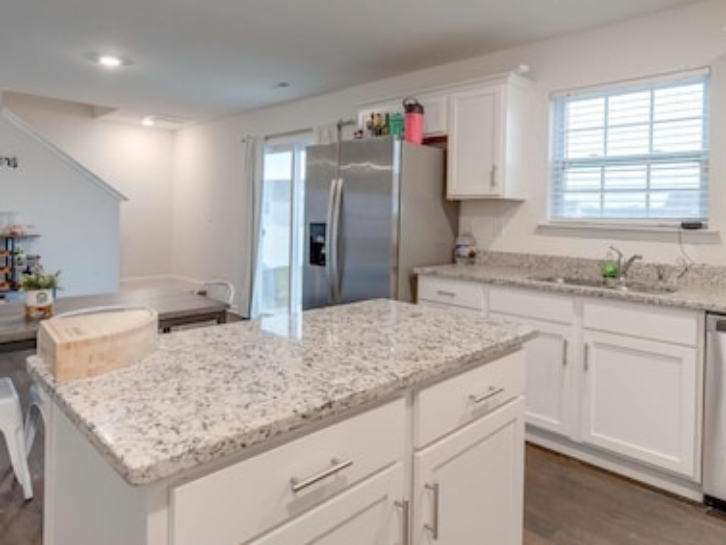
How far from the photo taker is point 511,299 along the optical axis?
2.89 meters

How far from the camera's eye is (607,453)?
2.66 meters

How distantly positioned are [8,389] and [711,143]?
361 centimetres

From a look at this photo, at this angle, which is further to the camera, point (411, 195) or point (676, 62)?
point (411, 195)

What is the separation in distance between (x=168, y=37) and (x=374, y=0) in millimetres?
1535

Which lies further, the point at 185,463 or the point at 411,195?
the point at 411,195

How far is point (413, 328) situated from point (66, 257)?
514 centimetres

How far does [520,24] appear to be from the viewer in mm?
2962

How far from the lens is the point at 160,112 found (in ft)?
20.2

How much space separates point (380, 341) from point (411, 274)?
2026 mm

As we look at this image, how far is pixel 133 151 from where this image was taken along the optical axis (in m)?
7.49

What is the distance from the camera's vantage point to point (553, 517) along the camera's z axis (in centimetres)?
229

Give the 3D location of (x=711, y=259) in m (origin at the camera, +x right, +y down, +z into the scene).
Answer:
(1.85, -0.08, 2.66)

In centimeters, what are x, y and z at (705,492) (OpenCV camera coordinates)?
(152, 96, 233)

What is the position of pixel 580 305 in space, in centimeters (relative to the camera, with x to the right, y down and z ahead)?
(112, 15, 262)

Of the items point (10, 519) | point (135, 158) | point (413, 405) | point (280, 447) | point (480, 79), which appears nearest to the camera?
point (280, 447)

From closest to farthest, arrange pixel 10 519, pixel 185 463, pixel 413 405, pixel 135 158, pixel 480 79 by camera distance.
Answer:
pixel 185 463, pixel 413 405, pixel 10 519, pixel 480 79, pixel 135 158

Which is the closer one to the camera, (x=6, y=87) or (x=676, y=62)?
(x=676, y=62)

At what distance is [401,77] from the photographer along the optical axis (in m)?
4.21

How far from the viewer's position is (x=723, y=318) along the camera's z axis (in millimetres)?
2163

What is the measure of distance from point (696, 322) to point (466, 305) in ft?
3.98

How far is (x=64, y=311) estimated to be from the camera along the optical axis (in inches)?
102

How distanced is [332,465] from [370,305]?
100 centimetres
